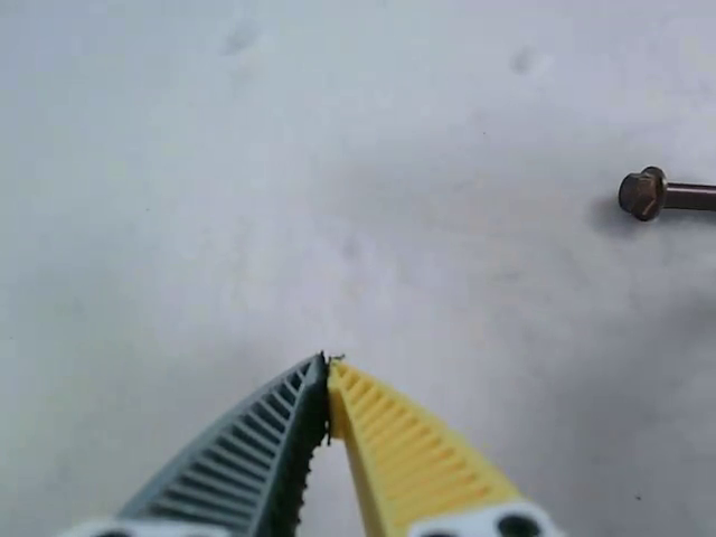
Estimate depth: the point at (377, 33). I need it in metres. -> 0.256 m
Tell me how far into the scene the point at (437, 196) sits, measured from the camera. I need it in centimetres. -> 21.1 cm
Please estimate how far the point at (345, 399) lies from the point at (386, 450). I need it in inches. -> 0.7 in
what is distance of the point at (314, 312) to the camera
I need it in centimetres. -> 19.5 cm
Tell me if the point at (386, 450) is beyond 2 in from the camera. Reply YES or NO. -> YES
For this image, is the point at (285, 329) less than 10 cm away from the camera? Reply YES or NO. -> NO
